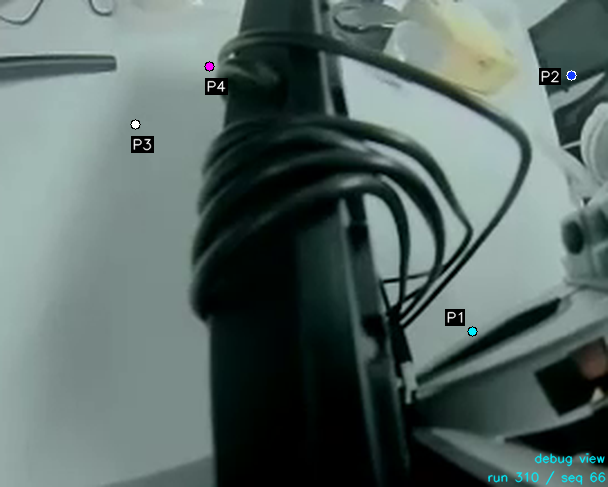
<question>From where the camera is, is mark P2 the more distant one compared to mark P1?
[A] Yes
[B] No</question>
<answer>[A]</answer>
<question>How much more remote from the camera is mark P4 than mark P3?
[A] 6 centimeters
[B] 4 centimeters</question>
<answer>[B]</answer>
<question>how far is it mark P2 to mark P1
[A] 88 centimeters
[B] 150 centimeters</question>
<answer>[A]</answer>
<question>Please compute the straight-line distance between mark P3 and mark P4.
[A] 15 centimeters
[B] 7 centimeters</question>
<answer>[B]</answer>
